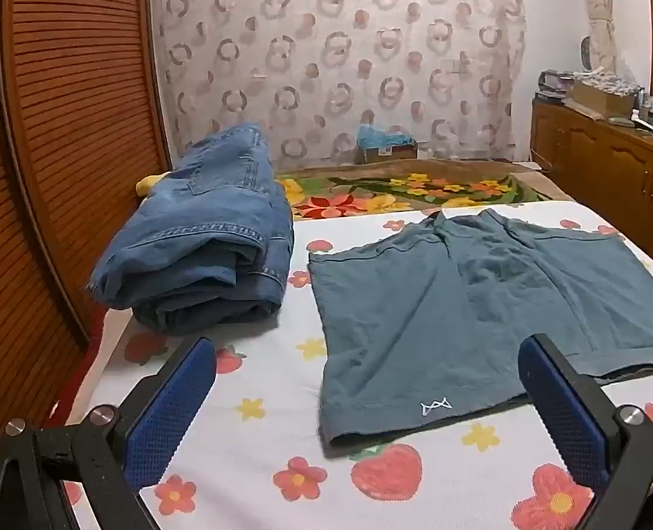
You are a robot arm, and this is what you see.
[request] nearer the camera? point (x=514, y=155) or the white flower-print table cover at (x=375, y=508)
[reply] The white flower-print table cover at (x=375, y=508)
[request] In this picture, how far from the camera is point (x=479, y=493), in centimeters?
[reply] 19 cm
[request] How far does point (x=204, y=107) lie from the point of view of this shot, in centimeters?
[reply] 205 cm
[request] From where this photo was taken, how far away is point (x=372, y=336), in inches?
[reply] 13 in
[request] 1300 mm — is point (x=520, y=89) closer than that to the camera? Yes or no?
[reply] No
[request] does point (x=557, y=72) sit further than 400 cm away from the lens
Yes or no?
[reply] No
